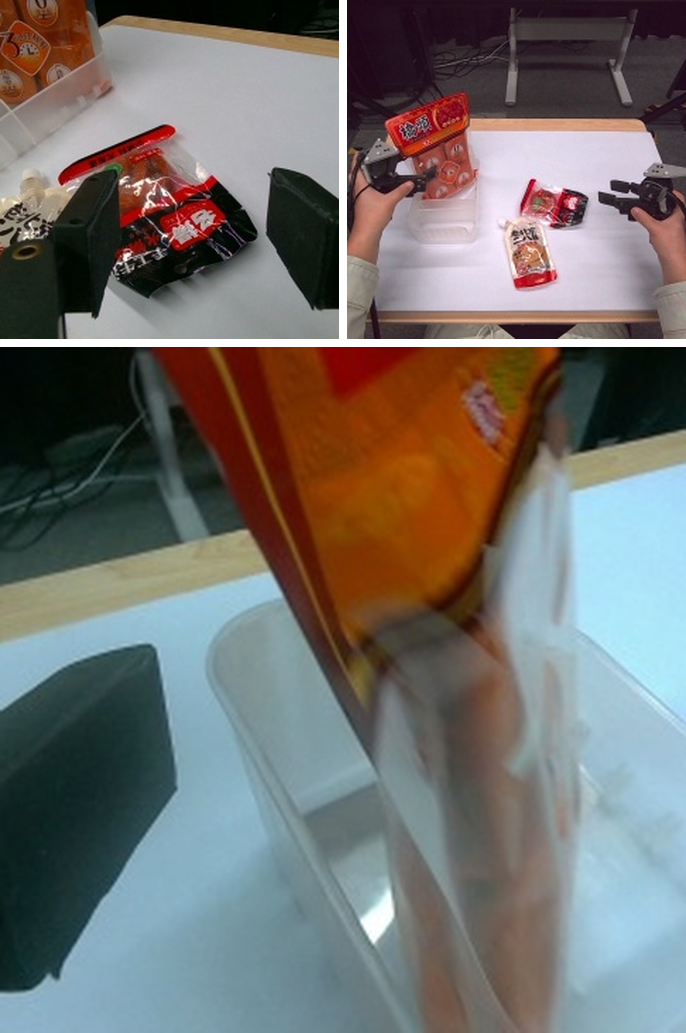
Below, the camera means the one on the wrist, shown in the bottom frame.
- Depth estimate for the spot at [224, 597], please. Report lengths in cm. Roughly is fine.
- 34 cm
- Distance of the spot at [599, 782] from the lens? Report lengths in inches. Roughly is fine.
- 9 in
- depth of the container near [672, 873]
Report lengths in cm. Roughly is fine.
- 21 cm
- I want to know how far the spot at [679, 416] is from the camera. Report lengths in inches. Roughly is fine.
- 49 in
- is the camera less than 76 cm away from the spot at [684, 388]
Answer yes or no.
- no
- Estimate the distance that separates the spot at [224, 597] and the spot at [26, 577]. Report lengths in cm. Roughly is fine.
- 137 cm
